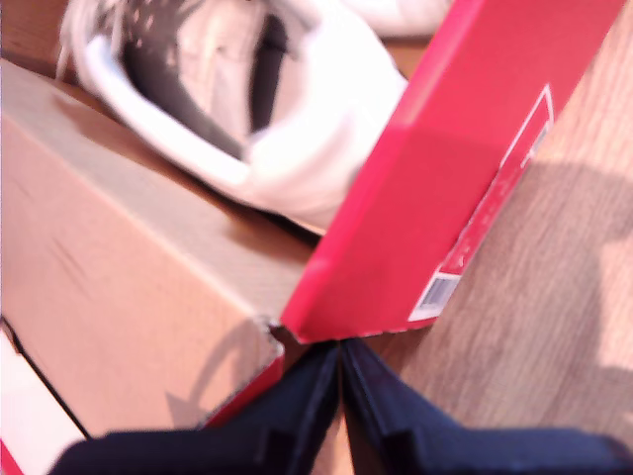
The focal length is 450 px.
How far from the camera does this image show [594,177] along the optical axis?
17.2 cm

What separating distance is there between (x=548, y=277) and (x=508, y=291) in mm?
16

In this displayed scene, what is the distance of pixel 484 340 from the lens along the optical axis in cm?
18.4

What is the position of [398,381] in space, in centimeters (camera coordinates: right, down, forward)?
(1.5, 2.9, 9.7)

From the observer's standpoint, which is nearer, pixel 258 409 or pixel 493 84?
pixel 258 409

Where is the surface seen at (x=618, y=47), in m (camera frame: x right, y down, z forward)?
(0.112, -0.077, 0.173)

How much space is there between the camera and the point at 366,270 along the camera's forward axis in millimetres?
107

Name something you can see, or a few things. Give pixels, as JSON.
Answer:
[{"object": "shoe", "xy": [247, 98]}]

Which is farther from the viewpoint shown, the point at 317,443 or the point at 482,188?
the point at 482,188

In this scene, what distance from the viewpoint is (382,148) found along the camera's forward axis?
91 mm

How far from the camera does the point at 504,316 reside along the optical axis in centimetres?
18.2

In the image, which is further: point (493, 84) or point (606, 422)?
point (606, 422)

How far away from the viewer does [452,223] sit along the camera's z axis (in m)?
0.139

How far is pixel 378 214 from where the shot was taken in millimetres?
98

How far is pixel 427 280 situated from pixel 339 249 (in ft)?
0.206

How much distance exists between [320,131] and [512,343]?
0.116m

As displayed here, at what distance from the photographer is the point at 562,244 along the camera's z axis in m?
0.175

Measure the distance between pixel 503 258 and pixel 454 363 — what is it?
0.049 meters
